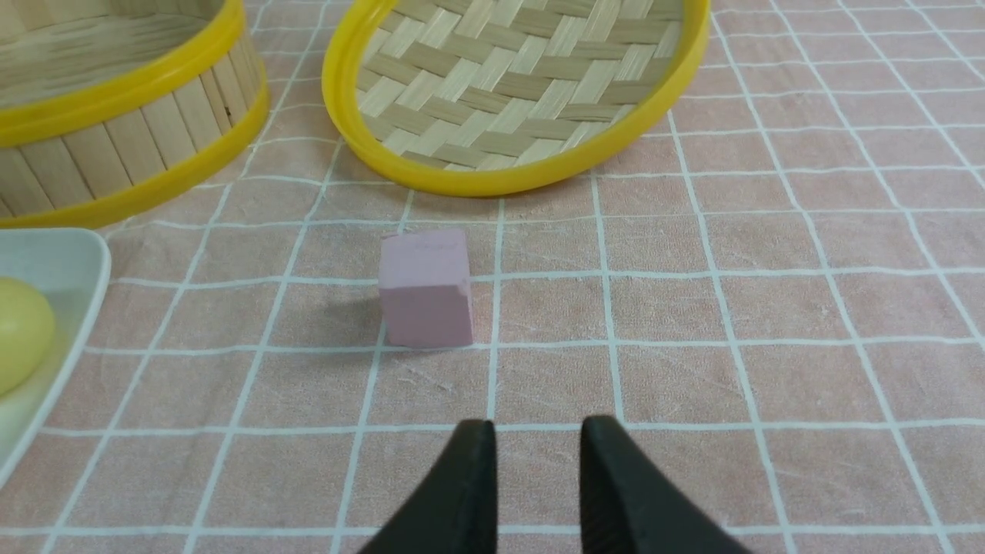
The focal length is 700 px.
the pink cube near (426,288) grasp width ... 3.4 cm
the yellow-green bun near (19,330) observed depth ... 26.1 cm
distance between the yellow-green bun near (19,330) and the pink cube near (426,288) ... 15.2 cm
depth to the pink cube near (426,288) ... 26.3 cm
